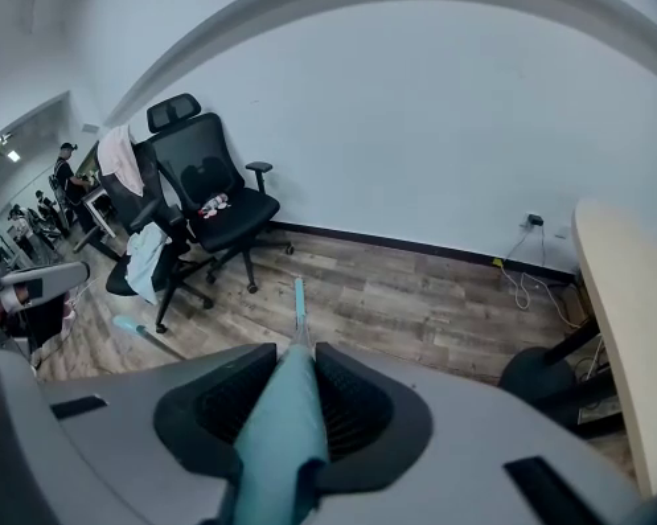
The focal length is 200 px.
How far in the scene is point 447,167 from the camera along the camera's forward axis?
0.847 meters

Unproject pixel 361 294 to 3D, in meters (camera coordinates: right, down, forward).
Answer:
(0.193, 0.185, 1.157)

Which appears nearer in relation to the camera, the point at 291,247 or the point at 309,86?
the point at 309,86

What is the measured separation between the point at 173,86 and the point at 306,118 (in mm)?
1109

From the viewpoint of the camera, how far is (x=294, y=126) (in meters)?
0.939

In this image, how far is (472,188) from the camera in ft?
2.858

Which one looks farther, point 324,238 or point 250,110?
point 324,238

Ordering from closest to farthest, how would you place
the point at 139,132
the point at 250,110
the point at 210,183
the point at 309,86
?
the point at 309,86
the point at 250,110
the point at 210,183
the point at 139,132

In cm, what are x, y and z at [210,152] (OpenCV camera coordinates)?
(-76.4, -72.4, 105.1)

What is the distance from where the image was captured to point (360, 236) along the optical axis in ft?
4.565

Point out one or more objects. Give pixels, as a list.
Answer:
- teal broom handle (275, 438)

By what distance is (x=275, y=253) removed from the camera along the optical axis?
145.7 cm

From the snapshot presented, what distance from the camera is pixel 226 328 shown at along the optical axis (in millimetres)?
1068

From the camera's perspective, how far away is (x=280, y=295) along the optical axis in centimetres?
120.2

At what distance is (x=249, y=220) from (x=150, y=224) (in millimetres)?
708

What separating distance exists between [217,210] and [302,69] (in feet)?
3.143

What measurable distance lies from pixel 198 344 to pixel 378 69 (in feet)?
5.542

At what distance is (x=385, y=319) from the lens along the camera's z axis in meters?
1.037
